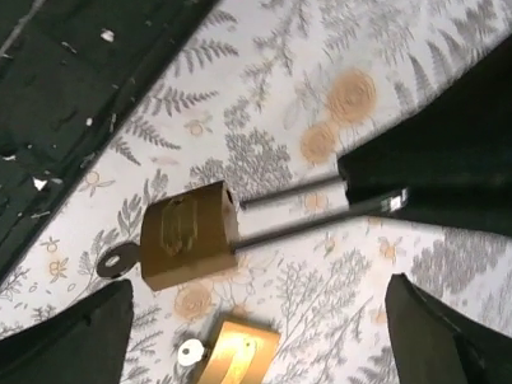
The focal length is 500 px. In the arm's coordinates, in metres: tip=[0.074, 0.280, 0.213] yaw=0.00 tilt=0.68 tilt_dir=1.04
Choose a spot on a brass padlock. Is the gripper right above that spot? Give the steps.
Brass padlock: at (231, 369)
Going straight down, the gripper lands at: (149, 167)
Offset right in the image ≈ 0.047 m
Offset up in the image ≈ -0.155 m
Image right, in the arm's axes = (cos(yaw), sin(yaw)) = (cos(0.00), sin(0.00)) = (1.000, 0.000)
Image up, in the arm's axes = (-sin(yaw), cos(yaw)) = (0.000, 1.000)
Move = offset right × image right + offset up × image up = 0.047 × (1.000, 0.000) + (-0.155) × (0.000, 1.000) = (0.047, -0.155) m
Goal = tip + move = (0.074, 0.280) + (0.047, -0.155) = (0.121, 0.125) m
Length of the move = √(0.047² + (-0.155)²) = 0.162 m
Lined up (within 0.02 m)? 0.162 ≥ 0.02, so no
